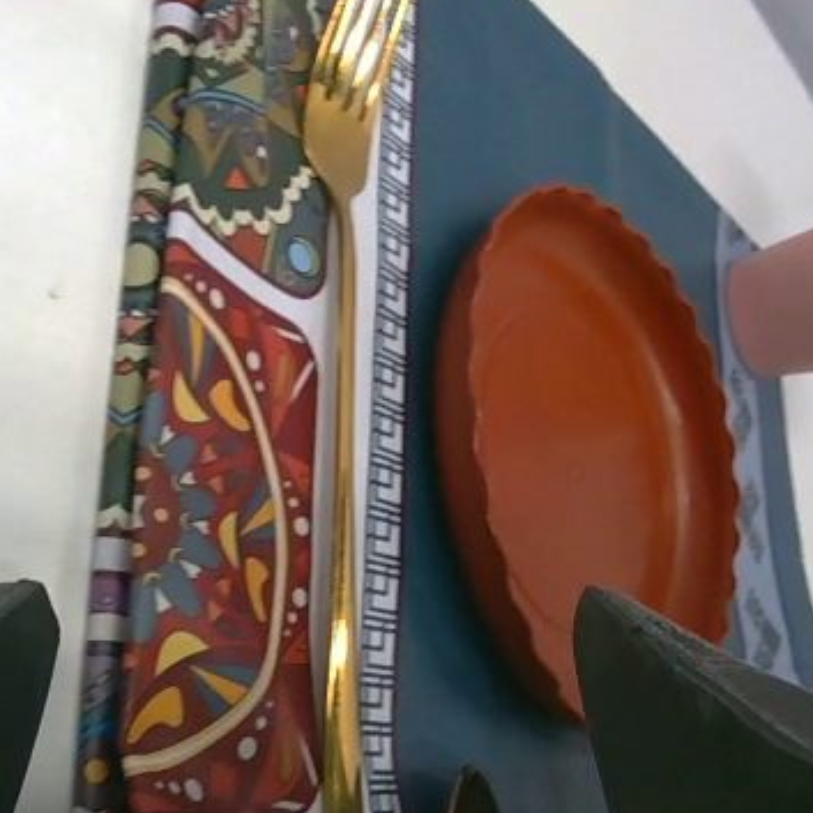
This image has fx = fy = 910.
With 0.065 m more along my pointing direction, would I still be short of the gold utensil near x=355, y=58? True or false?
True.
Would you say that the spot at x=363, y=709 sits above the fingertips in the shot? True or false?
False.
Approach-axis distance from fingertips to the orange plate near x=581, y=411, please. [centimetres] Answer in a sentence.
The orange plate near x=581, y=411 lies ahead of the gripper tips, along the gripper axis, by 13.4 cm.
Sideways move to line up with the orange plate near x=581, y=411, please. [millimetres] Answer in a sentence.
With respect to the gripper tips, the lateral displacement of the orange plate near x=581, y=411 is 85 mm right.
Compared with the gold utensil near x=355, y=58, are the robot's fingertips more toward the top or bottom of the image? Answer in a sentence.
The robot's fingertips are nearer the bottom of the image than the gold utensil near x=355, y=58.
